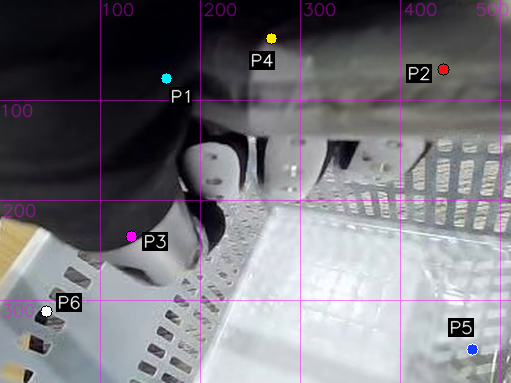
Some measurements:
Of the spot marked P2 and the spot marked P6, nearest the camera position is the spot marked P2.
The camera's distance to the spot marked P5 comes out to 11.8 in.
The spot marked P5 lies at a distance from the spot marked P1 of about 12.3 in.
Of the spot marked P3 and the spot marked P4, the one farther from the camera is the spot marked P3.
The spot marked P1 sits 2.4 in from the camera.
